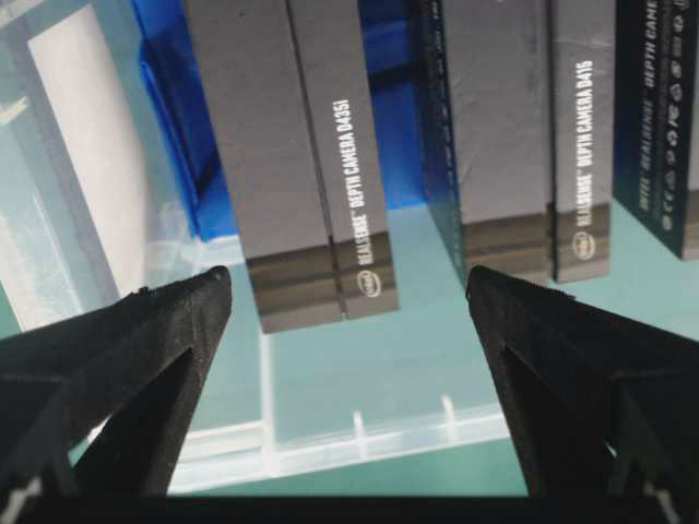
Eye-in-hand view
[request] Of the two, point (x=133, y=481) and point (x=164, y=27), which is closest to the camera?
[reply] Point (x=133, y=481)
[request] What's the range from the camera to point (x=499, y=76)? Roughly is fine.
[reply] Approx. 22 cm
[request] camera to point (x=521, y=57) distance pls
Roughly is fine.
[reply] Approx. 22 cm
